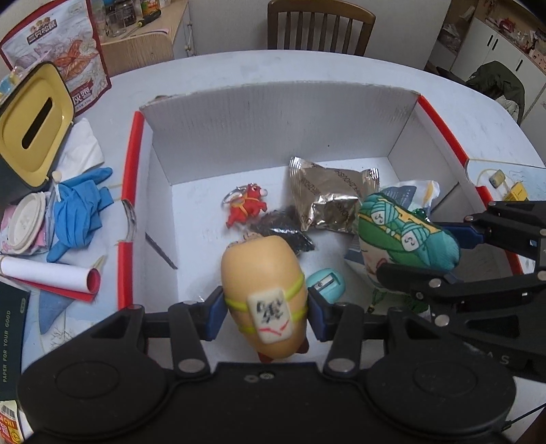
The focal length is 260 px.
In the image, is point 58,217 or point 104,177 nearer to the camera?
point 58,217

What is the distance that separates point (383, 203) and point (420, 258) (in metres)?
0.04

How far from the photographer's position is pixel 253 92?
0.19m

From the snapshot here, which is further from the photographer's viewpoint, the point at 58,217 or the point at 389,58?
the point at 389,58

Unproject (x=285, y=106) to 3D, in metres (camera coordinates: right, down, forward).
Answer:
(0.016, -0.113, 0.208)

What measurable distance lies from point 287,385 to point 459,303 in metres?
0.09

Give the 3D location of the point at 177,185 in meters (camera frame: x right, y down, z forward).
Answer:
(-0.099, -0.052, 0.262)

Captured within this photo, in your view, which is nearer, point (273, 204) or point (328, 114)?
point (328, 114)

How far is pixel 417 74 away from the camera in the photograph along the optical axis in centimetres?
43.8

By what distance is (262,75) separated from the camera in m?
0.37

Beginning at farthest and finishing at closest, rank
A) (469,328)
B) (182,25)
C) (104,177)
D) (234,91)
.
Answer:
(182,25), (104,177), (234,91), (469,328)

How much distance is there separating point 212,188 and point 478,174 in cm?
41.8

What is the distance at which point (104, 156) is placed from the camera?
283mm

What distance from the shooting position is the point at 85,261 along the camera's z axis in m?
0.22

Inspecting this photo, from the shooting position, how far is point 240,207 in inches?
8.96

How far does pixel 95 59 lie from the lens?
280 millimetres

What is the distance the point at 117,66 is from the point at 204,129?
1.280ft

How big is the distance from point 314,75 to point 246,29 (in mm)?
757

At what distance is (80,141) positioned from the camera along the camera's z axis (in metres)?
0.29

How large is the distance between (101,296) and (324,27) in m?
1.16

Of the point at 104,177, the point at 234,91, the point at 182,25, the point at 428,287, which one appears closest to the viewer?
the point at 428,287

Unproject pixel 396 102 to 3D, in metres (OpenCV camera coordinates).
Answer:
(0.132, -0.134, 0.214)

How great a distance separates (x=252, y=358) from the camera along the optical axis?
0.20 metres
